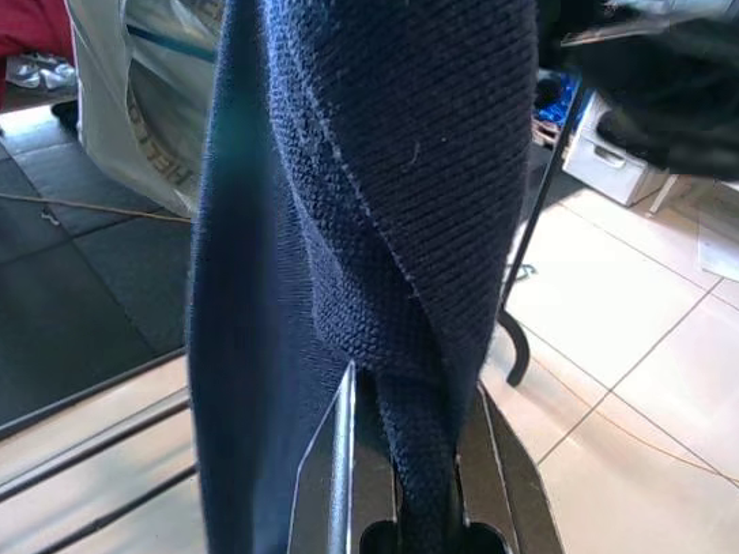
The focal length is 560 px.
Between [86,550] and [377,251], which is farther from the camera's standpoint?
[86,550]

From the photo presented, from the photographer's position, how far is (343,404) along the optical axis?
75 mm

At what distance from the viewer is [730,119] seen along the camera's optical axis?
0.152m

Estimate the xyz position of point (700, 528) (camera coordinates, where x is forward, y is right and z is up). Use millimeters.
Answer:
(1019, 617, -471)

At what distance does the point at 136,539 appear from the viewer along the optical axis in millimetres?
887

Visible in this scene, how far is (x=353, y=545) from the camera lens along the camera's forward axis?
2.44 inches

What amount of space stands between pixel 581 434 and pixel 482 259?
121.7cm

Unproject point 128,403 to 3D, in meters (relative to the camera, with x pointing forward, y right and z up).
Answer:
(1.063, -0.467, -0.245)

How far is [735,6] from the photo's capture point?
0.484 feet

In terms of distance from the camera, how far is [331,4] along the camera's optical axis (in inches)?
2.46

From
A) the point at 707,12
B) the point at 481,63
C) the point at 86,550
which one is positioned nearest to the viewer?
the point at 481,63

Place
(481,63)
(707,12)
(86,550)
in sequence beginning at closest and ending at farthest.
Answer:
1. (481,63)
2. (707,12)
3. (86,550)

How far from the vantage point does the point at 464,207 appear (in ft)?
0.211

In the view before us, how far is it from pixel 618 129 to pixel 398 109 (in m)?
0.146

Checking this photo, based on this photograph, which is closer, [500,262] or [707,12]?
[500,262]

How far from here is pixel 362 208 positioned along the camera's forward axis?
0.067 meters

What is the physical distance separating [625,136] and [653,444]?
1162 mm

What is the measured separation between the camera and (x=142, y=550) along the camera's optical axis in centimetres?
87.7

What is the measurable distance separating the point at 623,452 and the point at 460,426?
1223 mm

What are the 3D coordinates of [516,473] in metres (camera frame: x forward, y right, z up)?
(0.070, 0.019, -0.025)

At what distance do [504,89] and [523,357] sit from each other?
3.989 feet
